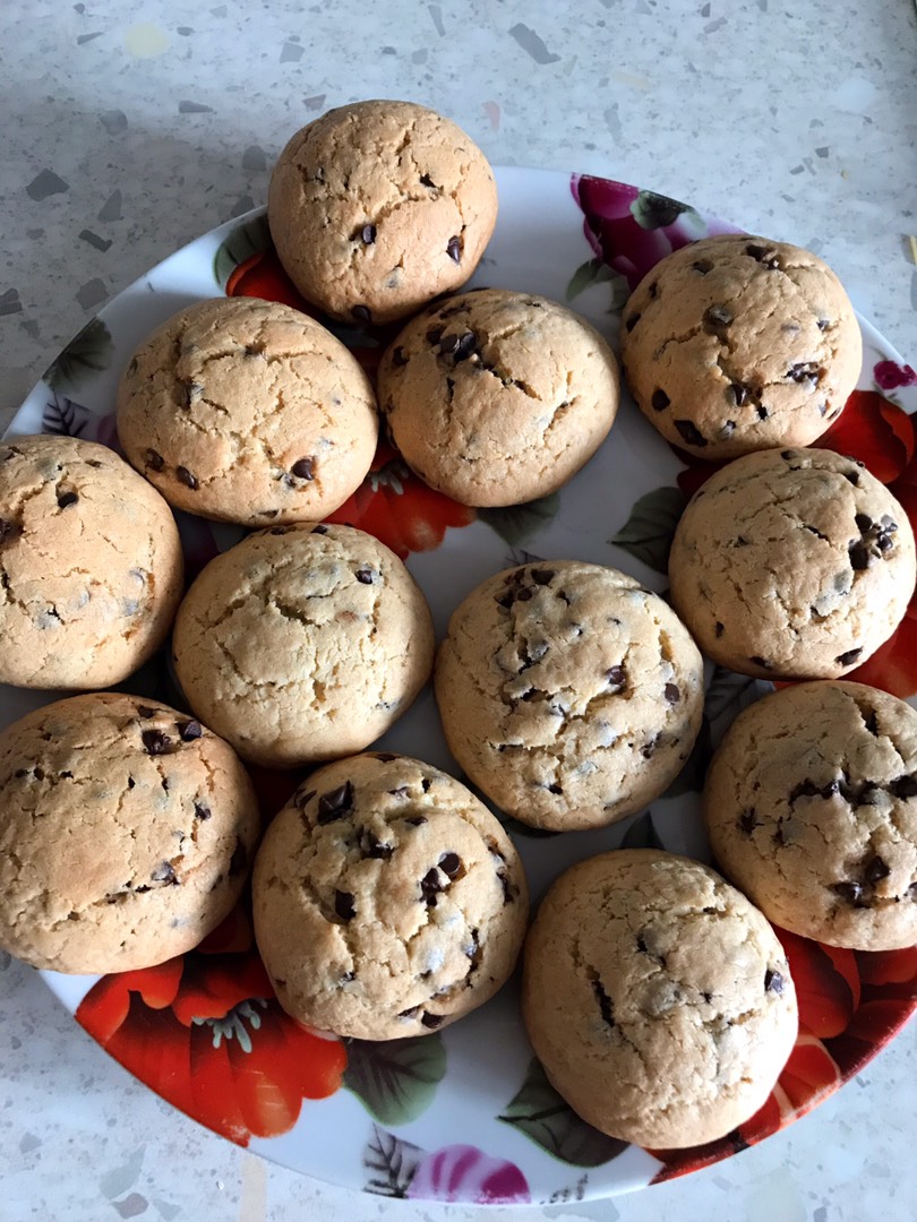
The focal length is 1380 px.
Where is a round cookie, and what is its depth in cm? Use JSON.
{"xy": [657, 998], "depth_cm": 30.4}
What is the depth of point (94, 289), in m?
0.398
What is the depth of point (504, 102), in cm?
42.6
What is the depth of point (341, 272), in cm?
34.9
